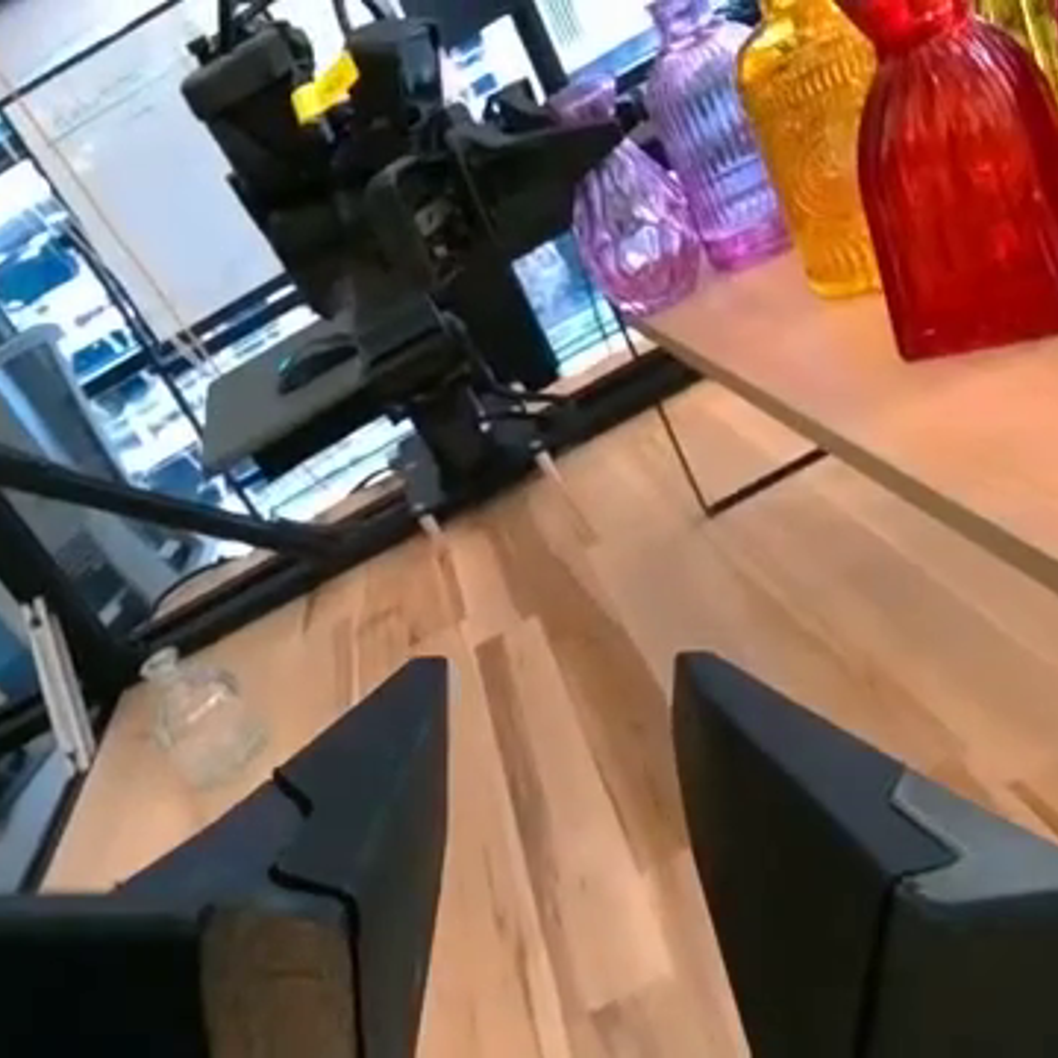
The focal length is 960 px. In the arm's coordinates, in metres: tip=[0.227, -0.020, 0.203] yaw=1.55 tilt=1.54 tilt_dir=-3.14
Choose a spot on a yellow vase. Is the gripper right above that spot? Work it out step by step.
Yellow vase: pixel (803, 69)
Spot straight below the gripper: below the image
Error right in the image ≈ 0.131 m
Error up in the image ≈ 0.284 m
Image right, in the arm's axes = (cos(yaw), sin(yaw)) = (cos(1.55), sin(1.55)) = (0.021, 1.000)
Image up, in the arm's axes = (-sin(yaw), cos(yaw)) = (-1.000, 0.021)
Move = error right × image right + error up × image up = 0.131 × (0.021, 1.000) + 0.284 × (-1.000, 0.021) = (-0.281, 0.137) m
Target = tip + move = (0.227, -0.020) + (-0.281, 0.137) = (-0.054, 0.117) m
Distance to move = √((-0.281)² + 0.137²) = 0.313 m
Lined up (within 0.02 m)? 0.313 ≥ 0.02, so no
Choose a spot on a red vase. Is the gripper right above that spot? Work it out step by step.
Red vase: pixel (974, 189)
Spot straight below the gripper: below the image
Error right in the image ≈ 0.136 m
Error up in the image ≈ 0.191 m
Image right, in the arm's axes = (cos(yaw), sin(yaw)) = (cos(1.55), sin(1.55)) = (0.021, 1.000)
Image up, in the arm's axes = (-sin(yaw), cos(yaw)) = (-1.000, 0.021)
Move = error right × image right + error up × image up = 0.136 × (0.021, 1.000) + 0.191 × (-1.000, 0.021) = (-0.188, 0.140) m
Target = tip + move = (0.227, -0.020) + (-0.188, 0.140) = (0.039, 0.120) m
Distance to move = √((-0.188)² + 0.140²) = 0.234 m
Lined up (within 0.02 m)? 0.234 ≥ 0.02, so no
